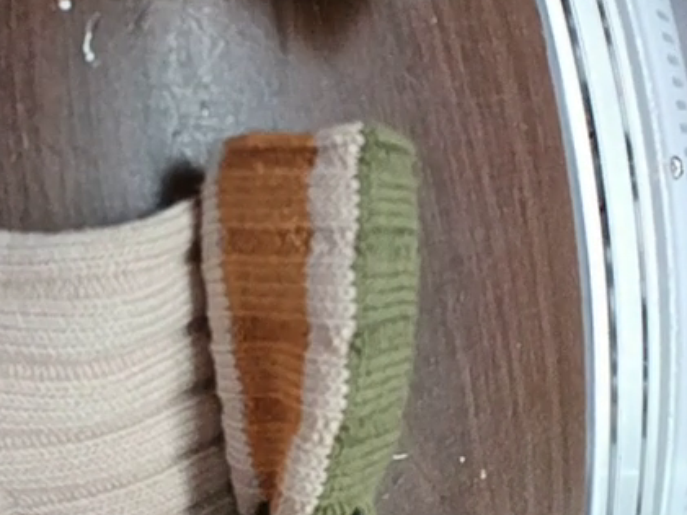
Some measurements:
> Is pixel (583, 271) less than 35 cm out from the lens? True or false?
True
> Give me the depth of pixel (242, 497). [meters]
Its depth is about 0.081 m.
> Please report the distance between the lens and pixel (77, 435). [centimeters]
It's about 7.4 cm away.
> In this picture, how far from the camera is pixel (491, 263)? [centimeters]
13.8 cm or so.
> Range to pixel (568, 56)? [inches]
Approximately 6.4 in.
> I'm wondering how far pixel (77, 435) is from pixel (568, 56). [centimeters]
~17.3 cm
